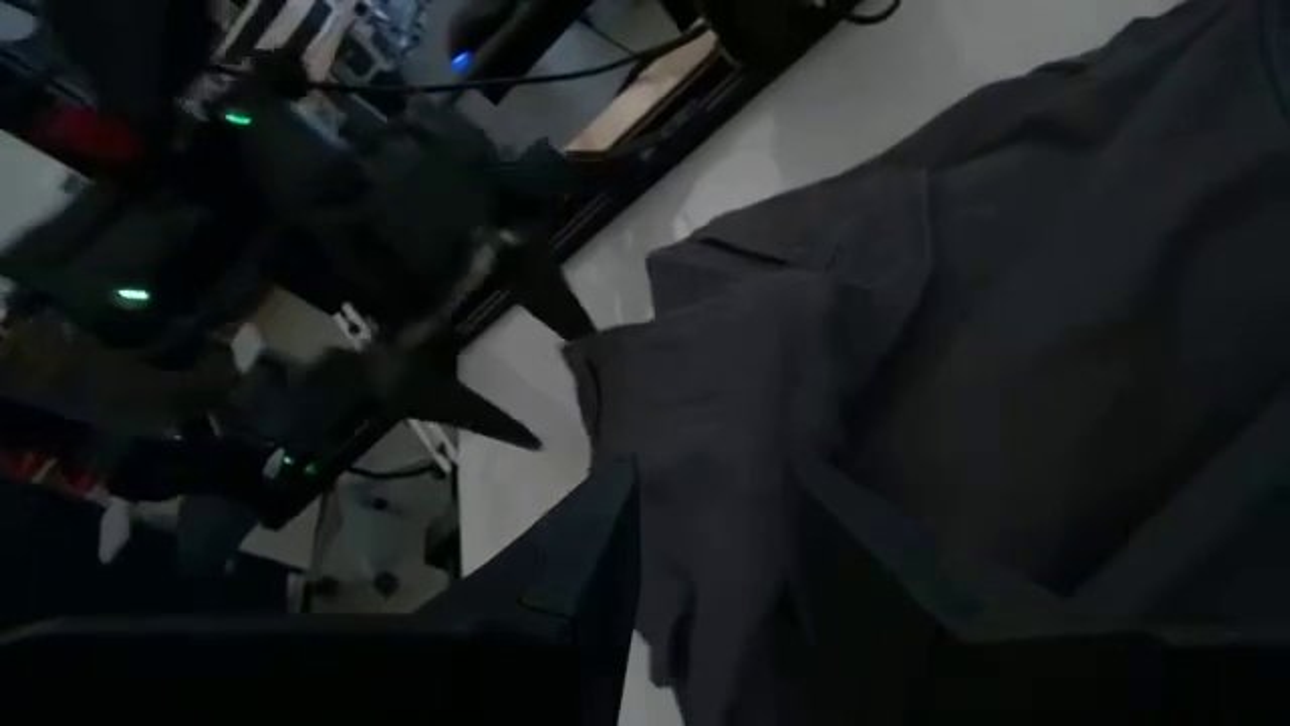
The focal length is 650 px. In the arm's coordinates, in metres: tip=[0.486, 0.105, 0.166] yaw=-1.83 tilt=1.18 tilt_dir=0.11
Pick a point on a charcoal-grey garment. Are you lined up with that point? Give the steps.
Charcoal-grey garment: at (978, 323)
Spot straight below the gripper: (1011, 669)
Offset right in the picture ≈ 0.029 m (measured in the arm's xy plane; from this camera angle, the point appears left of the landing spot)
Offset up in the picture ≈ 0.128 m
Picture right, in the arm's axes = (cos(yaw), sin(yaw)) = (cos(-1.83), sin(-1.83)) = (-0.256, -0.967)
Picture up, in the arm's axes = (-sin(yaw), cos(yaw)) = (0.967, -0.256)
Move = offset right · picture right + offset up · picture up = 0.029 · (-0.256, -0.967) + 0.128 · (0.967, -0.256) = (0.116, -0.061) m
New position = tip + move = (0.486, 0.105) + (0.116, -0.061) = (0.602, 0.044) m
Length of the move = √(0.116² + (-0.061)²) = 0.131 m
Lined up (within 0.02 m)? 0.131 ≥ 0.02, so no
